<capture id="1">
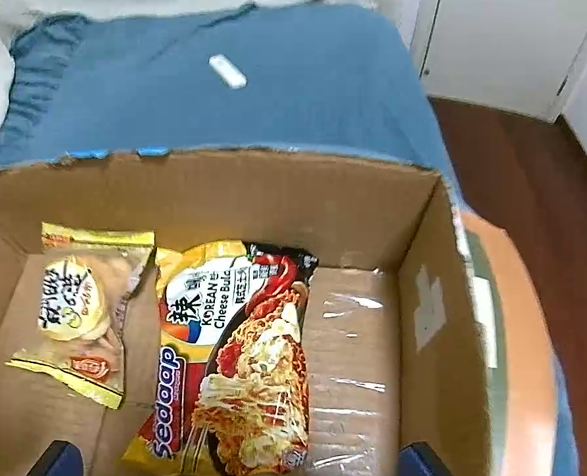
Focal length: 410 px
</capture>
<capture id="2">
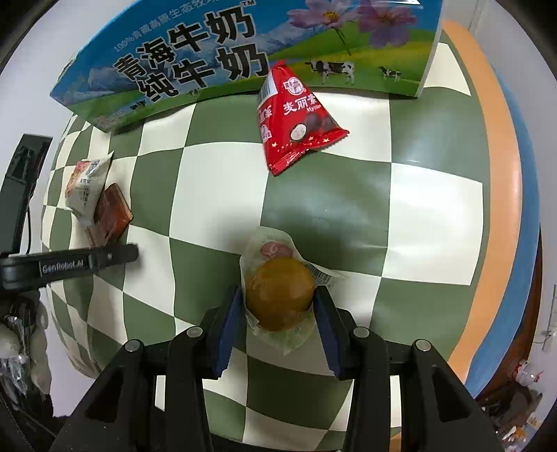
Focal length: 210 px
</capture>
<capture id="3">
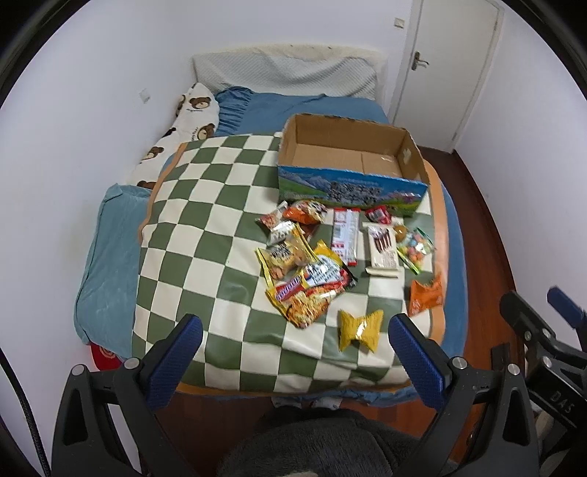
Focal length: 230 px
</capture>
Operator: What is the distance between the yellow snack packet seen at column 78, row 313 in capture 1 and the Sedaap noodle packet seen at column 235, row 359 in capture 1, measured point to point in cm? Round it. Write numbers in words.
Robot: Eleven centimetres
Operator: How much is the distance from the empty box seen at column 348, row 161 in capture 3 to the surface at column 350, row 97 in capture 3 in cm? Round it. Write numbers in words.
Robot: One hundred thirty-eight centimetres
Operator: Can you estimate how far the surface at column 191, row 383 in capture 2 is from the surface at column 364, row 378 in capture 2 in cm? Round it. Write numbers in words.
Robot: Five centimetres
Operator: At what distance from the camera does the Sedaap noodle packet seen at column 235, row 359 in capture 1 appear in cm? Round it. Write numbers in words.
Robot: Twenty-four centimetres
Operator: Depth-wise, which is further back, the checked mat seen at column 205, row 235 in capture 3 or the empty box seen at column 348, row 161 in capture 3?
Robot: The empty box
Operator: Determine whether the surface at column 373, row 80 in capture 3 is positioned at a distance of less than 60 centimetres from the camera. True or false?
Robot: False
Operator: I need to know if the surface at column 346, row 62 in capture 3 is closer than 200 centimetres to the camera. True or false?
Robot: True
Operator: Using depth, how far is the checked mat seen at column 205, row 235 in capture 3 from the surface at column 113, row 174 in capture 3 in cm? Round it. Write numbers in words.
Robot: Seventy-eight centimetres
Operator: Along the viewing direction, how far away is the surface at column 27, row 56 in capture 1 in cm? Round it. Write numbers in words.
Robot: One hundred nine centimetres
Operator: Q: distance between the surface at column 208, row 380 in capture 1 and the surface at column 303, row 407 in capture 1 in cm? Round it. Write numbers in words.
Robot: Six centimetres
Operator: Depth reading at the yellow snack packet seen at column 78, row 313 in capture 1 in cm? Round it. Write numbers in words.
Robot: Twenty-four centimetres
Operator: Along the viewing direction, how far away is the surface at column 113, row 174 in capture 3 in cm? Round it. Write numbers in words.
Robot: Seventy-seven centimetres
